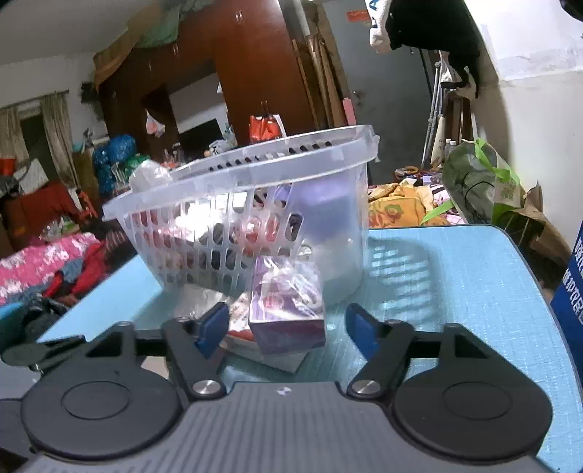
- Determine whether pixel 99,69 or pixel 297,254 is closer to the camera.
- Pixel 297,254
- Out of pixel 230,412 and pixel 71,159, which one is the farther away?
- Pixel 71,159
- closer to camera: pixel 349,196 or pixel 100,197?
- Pixel 349,196
- distance from camera to pixel 304,282? (Unit: millimetres)
- 135 millimeters
- how far away is pixel 349,196 from pixel 297,254
(Unit: millimetres)
- 58 millimeters
- What's the straight distance from pixel 230,412 over to pixel 100,197? (Unit: millimetres)
- 3813 millimeters
